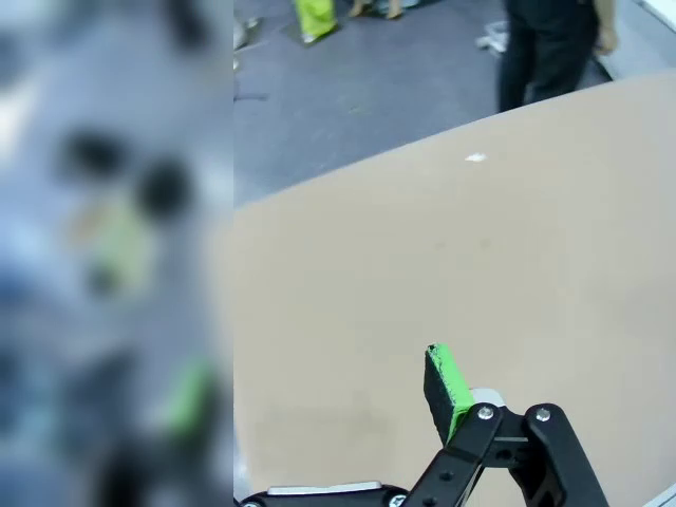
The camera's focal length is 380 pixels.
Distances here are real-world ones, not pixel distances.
Straight-line distance, point (631, 68) to point (551, 350)? Tell me briefly.
=> Close to 1.74 m.
Estimate the camera's range to point (322, 13). Tell me briefly.
=> About 2.11 m.
point (526, 220) or point (464, 400) nearer to camera
Tell me briefly.
=> It looks like point (464, 400) is nearer.
What's the depth to point (551, 350)? Tell me briefly.
=> It's 0.39 m away.
Compared to point (631, 68), how much farther from the lens is point (415, 73)? Tell me briefly.
=> It's 0.67 m deeper.
distance from camera to point (342, 162)? Tell me briefly.
=> Roughly 1.77 m.
Point (526, 220) from point (342, 162), distance? Tell me briefly.
=> ~1.41 m
what's the real distance point (464, 400) to point (322, 13)
Tell me briefly.
=> About 2.67 m apart.
